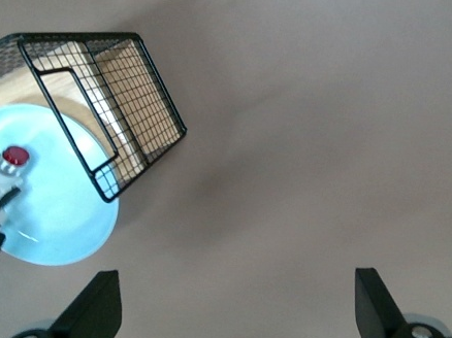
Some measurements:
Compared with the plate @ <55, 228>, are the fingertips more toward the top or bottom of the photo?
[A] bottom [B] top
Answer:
[A]
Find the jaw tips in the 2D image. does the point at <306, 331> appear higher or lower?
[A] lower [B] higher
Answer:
[A]
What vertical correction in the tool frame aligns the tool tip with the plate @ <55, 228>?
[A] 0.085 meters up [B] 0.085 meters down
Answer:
[B]
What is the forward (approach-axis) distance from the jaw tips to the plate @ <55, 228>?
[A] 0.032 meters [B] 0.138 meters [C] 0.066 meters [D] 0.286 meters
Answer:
[D]
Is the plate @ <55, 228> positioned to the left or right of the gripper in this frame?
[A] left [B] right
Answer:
[A]
